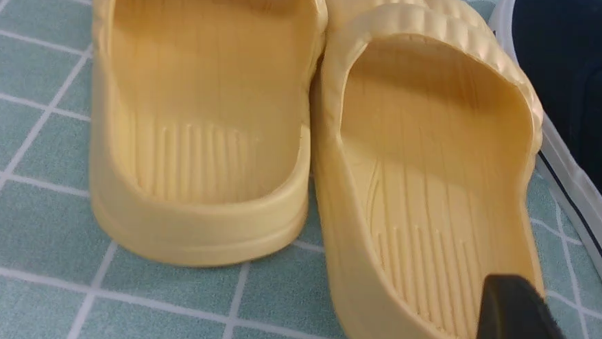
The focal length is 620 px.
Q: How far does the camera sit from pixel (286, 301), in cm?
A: I'd estimate 22.6 cm.
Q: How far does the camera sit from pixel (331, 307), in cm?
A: I'd estimate 22.9 cm.
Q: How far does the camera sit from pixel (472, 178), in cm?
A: I'd estimate 27.1 cm.
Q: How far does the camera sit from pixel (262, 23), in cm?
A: I'd estimate 31.1 cm.
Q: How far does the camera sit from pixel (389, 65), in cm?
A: I'd estimate 30.5 cm.
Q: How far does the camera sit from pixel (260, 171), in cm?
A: I'd estimate 24.3 cm.
